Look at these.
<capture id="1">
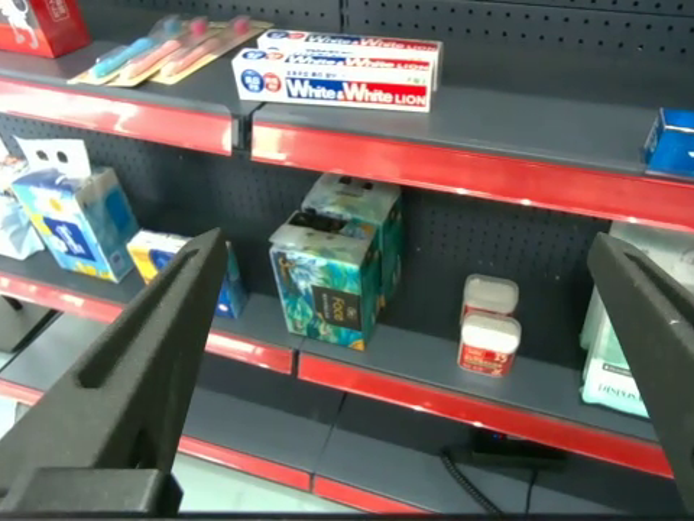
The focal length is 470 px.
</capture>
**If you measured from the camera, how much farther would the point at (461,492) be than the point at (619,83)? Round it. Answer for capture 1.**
0.36 m

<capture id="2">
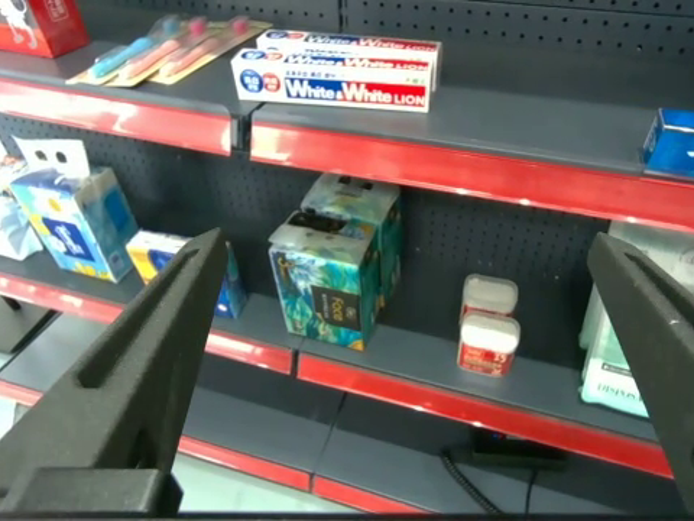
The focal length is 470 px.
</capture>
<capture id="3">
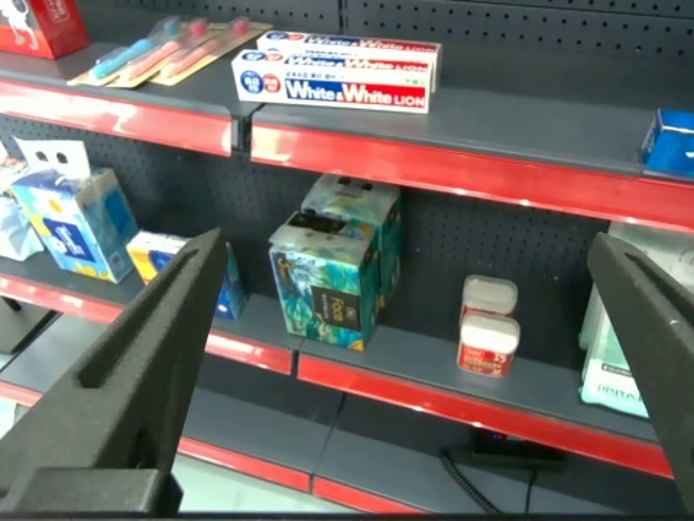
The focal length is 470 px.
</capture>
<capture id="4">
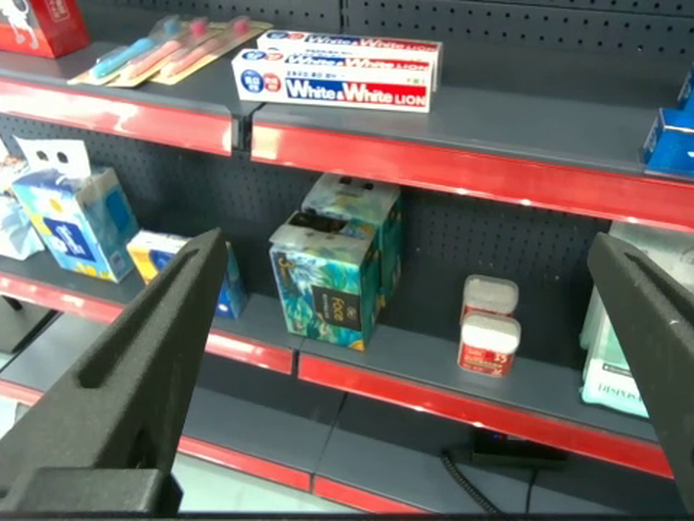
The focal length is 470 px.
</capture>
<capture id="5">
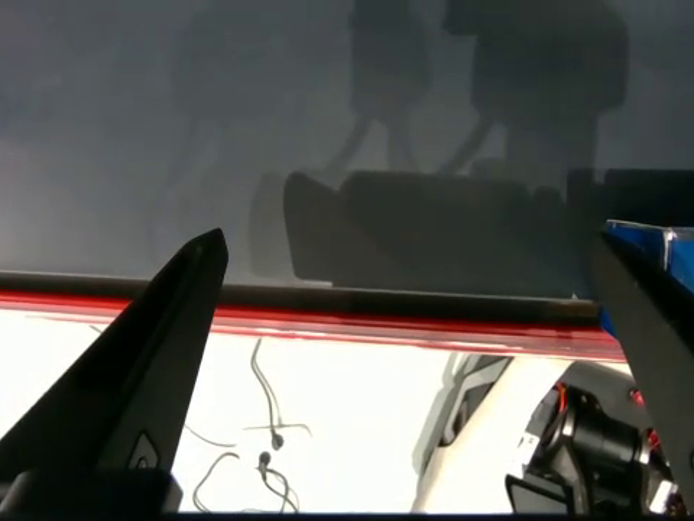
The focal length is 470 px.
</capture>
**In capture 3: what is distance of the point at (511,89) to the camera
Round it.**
0.53 m

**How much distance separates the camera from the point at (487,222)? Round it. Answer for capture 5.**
0.17 m

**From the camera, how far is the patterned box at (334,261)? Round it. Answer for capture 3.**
0.62 m

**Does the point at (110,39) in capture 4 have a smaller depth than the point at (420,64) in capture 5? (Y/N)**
N

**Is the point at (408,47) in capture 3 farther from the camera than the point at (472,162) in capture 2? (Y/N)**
Y

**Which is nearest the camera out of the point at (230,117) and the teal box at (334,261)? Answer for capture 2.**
The point at (230,117)

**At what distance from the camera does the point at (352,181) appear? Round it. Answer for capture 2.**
0.75 m

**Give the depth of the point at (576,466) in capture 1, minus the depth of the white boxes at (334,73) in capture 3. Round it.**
0.44 m

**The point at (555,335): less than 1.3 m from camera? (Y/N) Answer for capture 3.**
Y

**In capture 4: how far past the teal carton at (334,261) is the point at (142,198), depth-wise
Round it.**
0.41 m

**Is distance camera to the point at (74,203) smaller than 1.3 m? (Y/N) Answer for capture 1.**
Y

